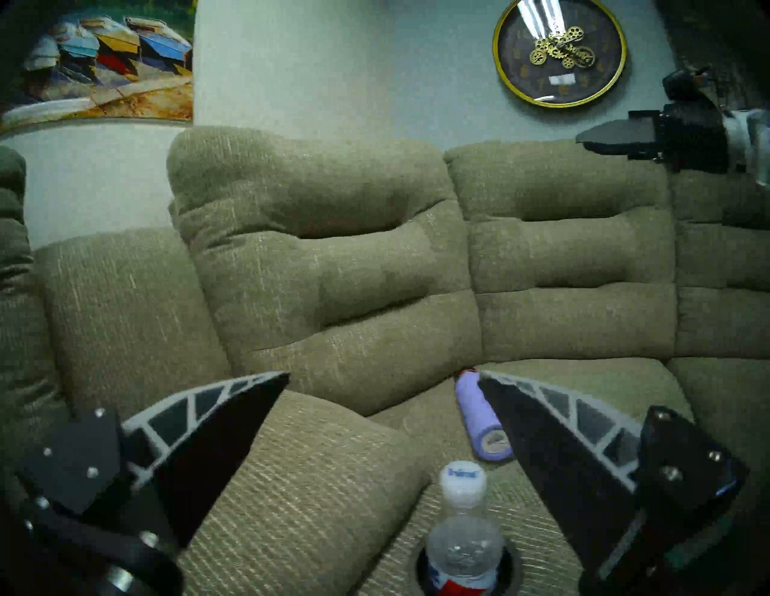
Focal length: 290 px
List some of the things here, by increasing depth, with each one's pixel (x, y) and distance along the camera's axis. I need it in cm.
1. clear plastic bottle: [464, 551]; 20.1 cm
2. purple bottle: [489, 440]; 42.6 cm
3. beige fabric sofa: [372, 276]; 65.8 cm
4. round wall clock: [551, 53]; 104.0 cm

